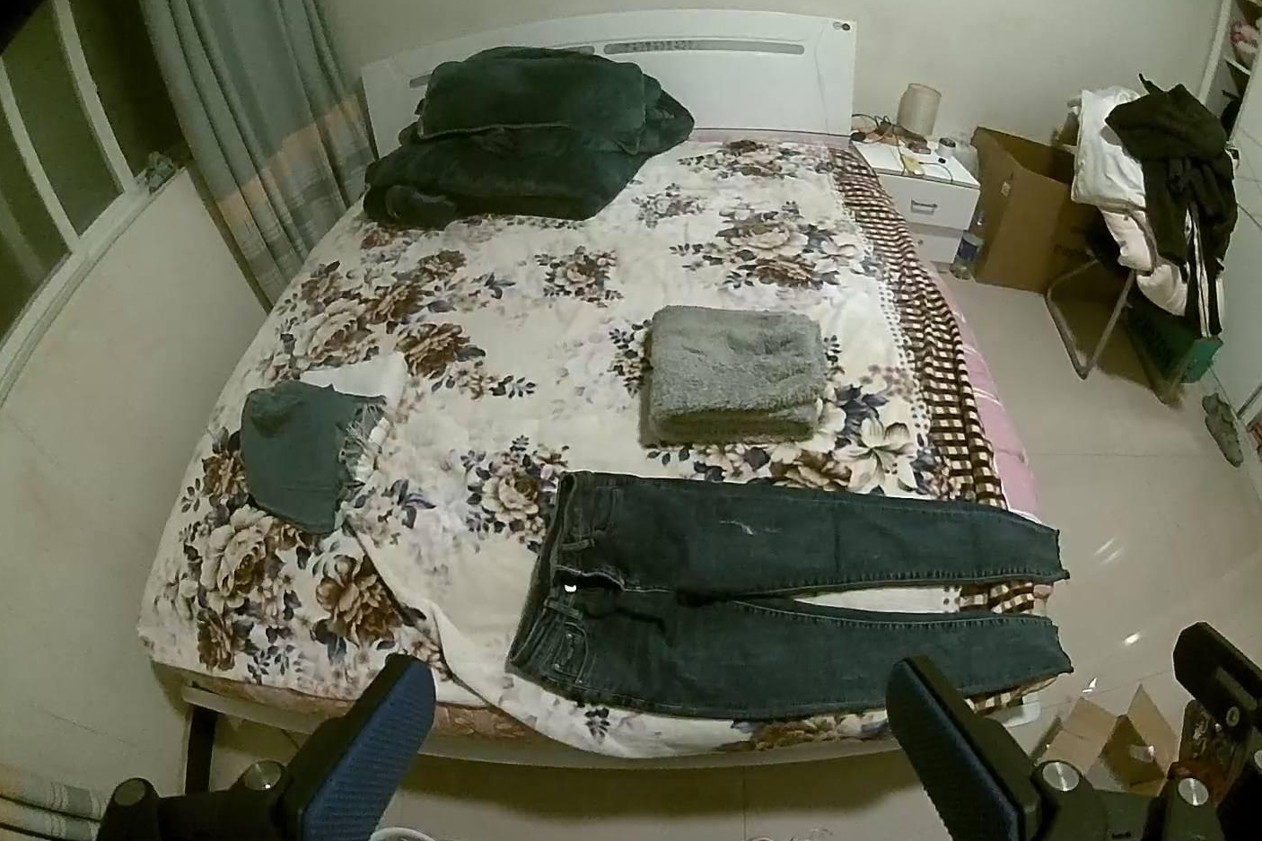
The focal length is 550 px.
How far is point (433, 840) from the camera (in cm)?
79.6
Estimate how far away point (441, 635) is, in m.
0.77
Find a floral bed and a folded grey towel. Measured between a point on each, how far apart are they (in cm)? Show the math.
Floral bed: pixel (494, 311), depth: about 113.7 cm
Folded grey towel: pixel (736, 374), depth: about 92.0 cm
Gap across the image: about 54.4 cm
Depth gap = 113.7 - 92.0 = 21.7 cm
Total distance = sqrt(gap across the image^2 + depth gap^2) = sqrt(54.4^2 + 21.7^2) = 58.6 cm
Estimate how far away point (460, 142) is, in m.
1.29
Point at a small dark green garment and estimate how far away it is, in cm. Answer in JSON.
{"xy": [301, 451], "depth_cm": 83.3}
